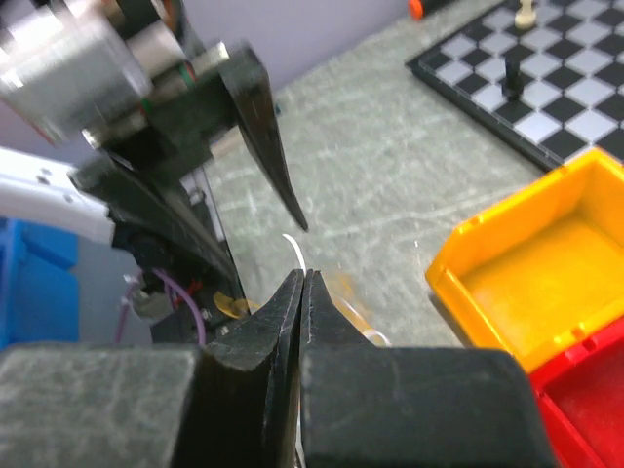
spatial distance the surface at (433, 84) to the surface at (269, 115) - 381 mm.
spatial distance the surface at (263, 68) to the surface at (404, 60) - 466 mm.
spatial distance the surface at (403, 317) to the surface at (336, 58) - 462 mm.
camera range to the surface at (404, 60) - 582 mm.
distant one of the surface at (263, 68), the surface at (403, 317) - The surface at (403, 317).
